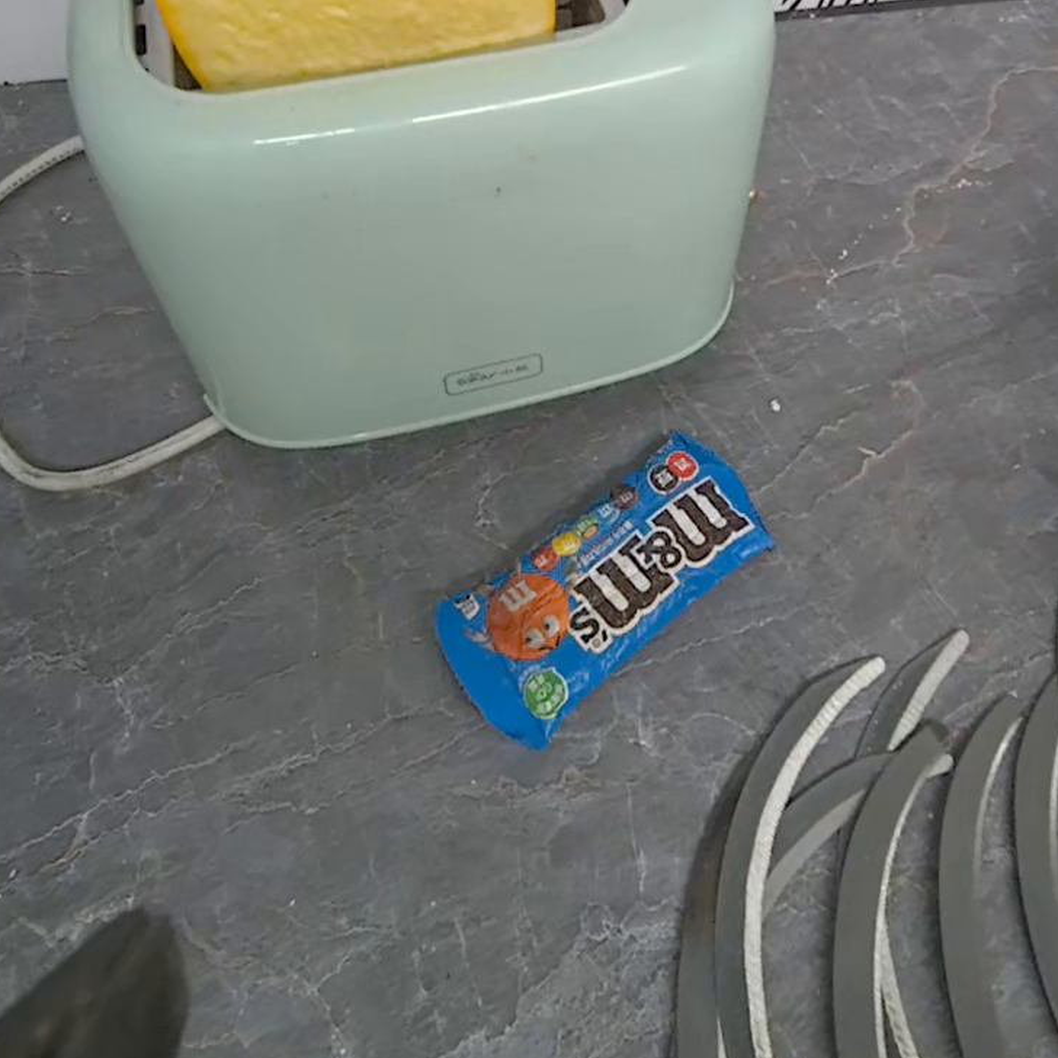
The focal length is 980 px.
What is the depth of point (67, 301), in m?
0.435
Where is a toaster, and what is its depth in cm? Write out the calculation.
Pixel: (425, 246)
Opposite edges: (107, 199), (769, 85)
Apparent span = sqrt((769 - 107)^2 + (199 - 85)^2) = 672 px
True span ≈ 20.6 cm
Distance from the camera = focal length * true span / apparent span = 980 * 20.6 / 672 = 30.0 cm
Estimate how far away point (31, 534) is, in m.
0.381
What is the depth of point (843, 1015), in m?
0.307
